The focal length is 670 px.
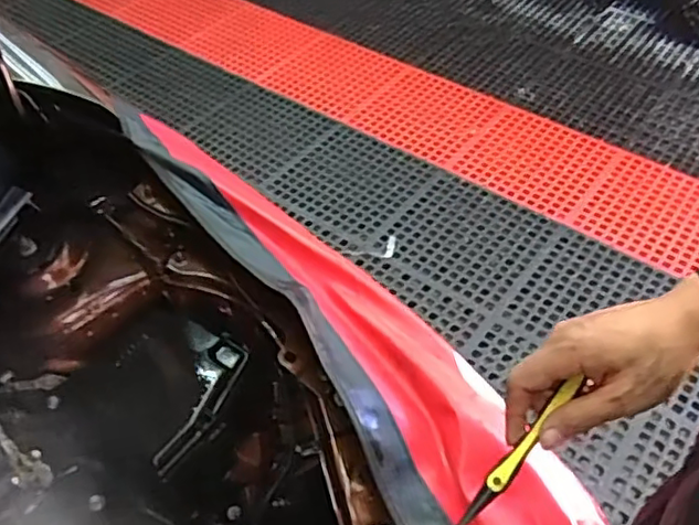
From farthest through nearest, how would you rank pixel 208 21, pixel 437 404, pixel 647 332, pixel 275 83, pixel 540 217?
pixel 208 21
pixel 275 83
pixel 540 217
pixel 437 404
pixel 647 332

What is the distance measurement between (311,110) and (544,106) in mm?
731

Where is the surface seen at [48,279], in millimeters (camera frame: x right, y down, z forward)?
(-303, 17, 676)

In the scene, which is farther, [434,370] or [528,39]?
[528,39]

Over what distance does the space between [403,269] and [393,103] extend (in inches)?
26.66

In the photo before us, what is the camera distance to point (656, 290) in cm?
162.0

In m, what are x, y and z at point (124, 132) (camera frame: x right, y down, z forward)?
(-0.229, -0.132, 0.683)

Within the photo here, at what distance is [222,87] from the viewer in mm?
2251

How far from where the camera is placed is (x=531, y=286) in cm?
165.1

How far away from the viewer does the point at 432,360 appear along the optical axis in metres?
0.597

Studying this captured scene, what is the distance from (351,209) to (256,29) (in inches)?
39.70

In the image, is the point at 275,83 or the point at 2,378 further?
the point at 275,83

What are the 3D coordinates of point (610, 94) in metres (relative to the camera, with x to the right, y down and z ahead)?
(0.817, -0.528, 2.072)

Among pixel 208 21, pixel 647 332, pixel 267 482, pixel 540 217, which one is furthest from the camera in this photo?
pixel 208 21

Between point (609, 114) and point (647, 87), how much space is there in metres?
0.183

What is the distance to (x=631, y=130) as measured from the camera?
197.3cm

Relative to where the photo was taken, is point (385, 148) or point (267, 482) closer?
point (267, 482)

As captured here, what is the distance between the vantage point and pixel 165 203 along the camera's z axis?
68.0cm

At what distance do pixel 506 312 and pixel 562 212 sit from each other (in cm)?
36.0

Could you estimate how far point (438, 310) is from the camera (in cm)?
162.6

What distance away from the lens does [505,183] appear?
184.6 cm

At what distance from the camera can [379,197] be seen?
1.859 meters

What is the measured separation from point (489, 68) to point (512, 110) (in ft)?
0.744
